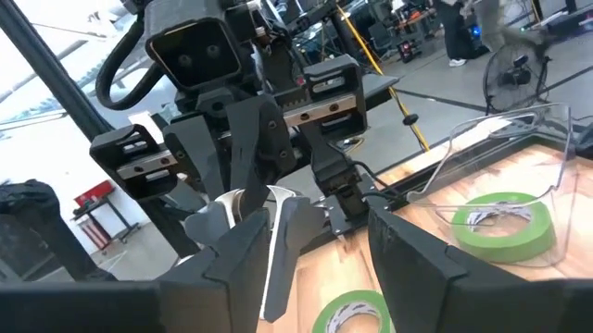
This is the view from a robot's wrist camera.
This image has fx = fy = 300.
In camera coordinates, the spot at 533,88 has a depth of two hundred twenty-five centimetres.
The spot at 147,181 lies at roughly twenty-three centimetres from the camera.
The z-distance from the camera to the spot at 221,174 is seventeen centimetres.
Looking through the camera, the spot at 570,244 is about thirty-seven centimetres away.
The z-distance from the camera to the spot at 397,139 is three hundred twenty-three centimetres.
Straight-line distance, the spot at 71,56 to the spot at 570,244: five hundred twenty-nine centimetres.
